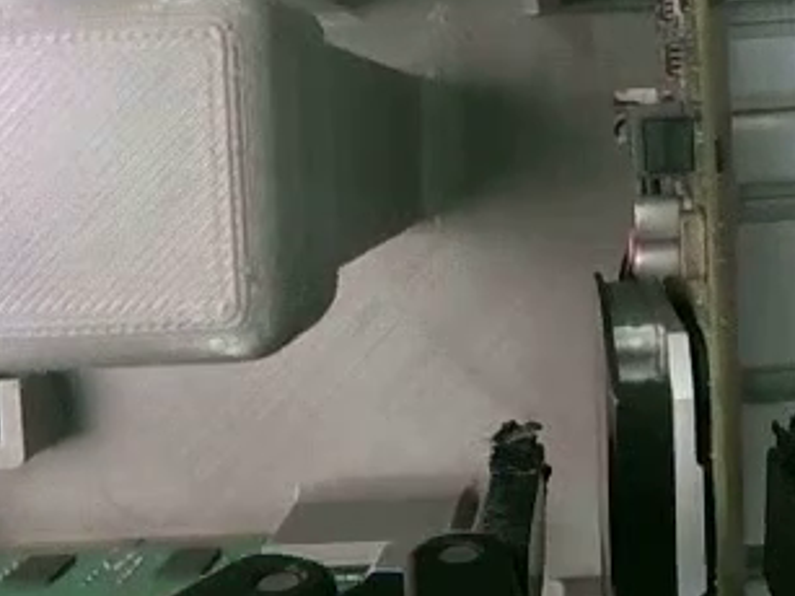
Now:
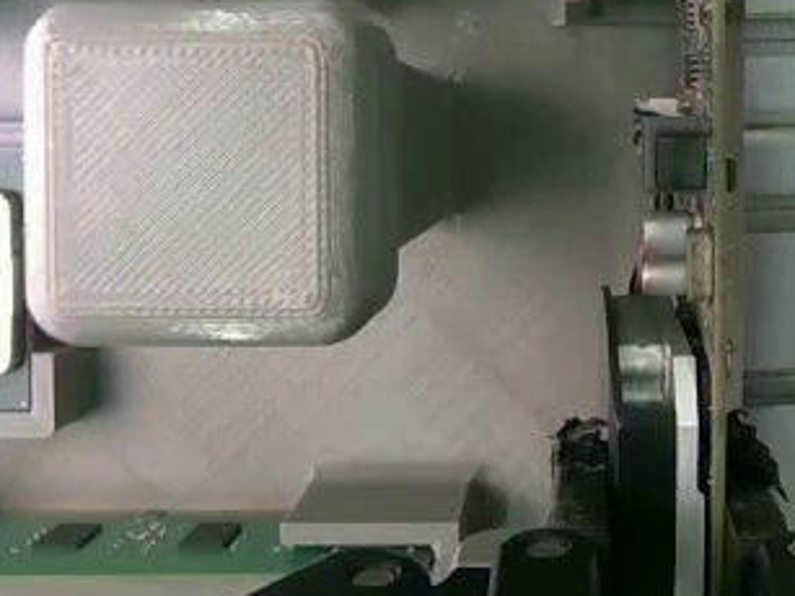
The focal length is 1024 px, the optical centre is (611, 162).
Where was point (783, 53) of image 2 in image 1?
[777, 34]
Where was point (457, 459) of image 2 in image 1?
[448, 471]
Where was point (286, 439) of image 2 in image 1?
[271, 459]
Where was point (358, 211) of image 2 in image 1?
[284, 217]
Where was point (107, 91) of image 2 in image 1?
out of view
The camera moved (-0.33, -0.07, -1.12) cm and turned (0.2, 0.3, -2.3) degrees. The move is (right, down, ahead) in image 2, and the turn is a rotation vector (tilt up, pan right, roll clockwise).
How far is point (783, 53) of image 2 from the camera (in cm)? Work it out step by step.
Same point in image 1: (777, 34)
Lens distortion: small
With the camera's turn undone = (777, 34) rotated by (-0.2, -0.3, 2.3) degrees = (776, 44)
Shift in y = 44 - 53 = -9 px, too small to triangulate
Depth by eye ~ 23.2 cm
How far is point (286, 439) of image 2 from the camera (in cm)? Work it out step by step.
Same point in image 1: (271, 459)
Lens distortion: small
With the camera's turn undone = (271, 459) rotated by (-0.2, -0.3, 2.3) degrees = (253, 449)
Shift in x = 253 - 286 = -33 px
Pixels from centre = 253 - 611 = -358 px
Depth = (focal length * move right - pixels from centre * move ahead) / shift = (1024 * (-0.33) - (-358) * (-1.12)) / (-33) = (-337.92 - 400.96) / (-33) = -738.88 / (-33) = 22.4 cm
